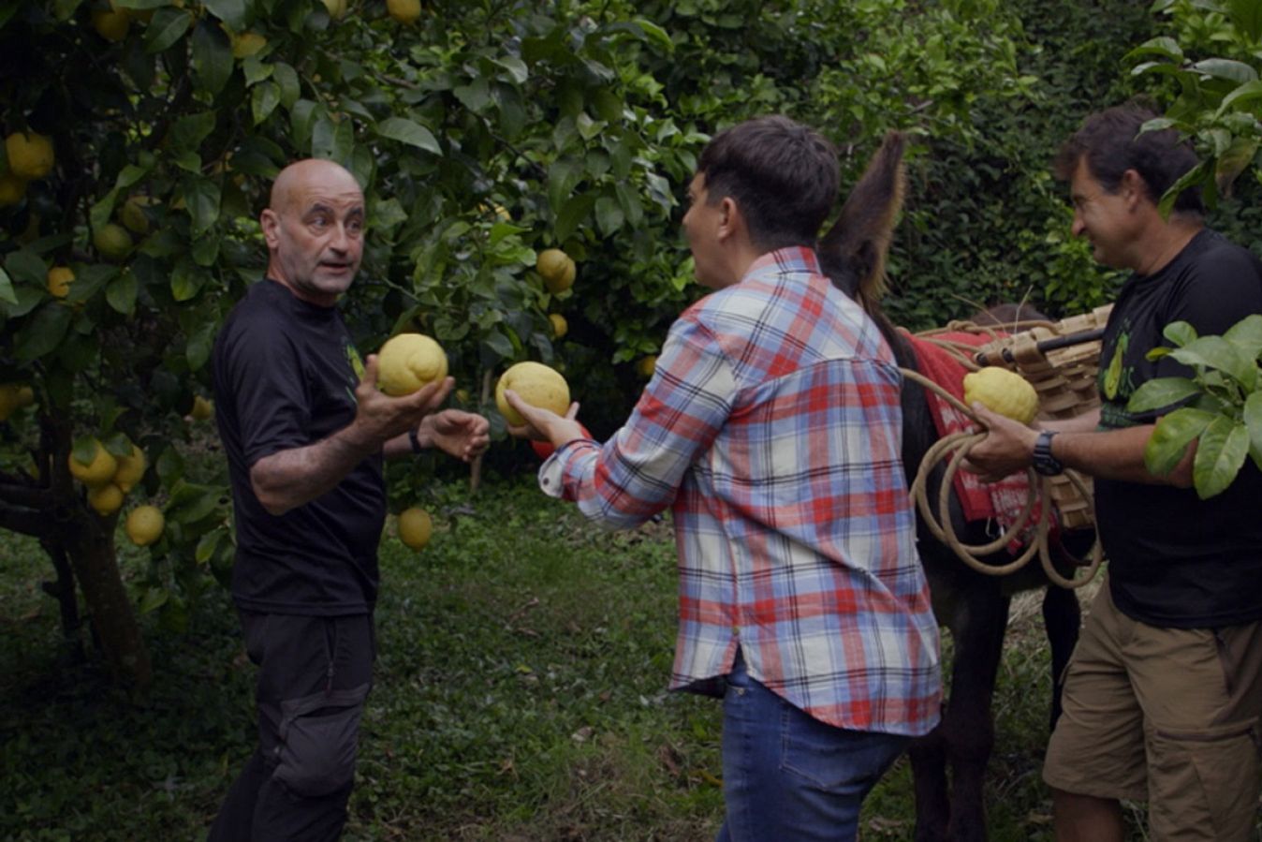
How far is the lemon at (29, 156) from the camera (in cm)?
354.5
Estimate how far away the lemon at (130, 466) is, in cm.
381.8
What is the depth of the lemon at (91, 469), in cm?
370.5
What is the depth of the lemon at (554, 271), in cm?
428.5
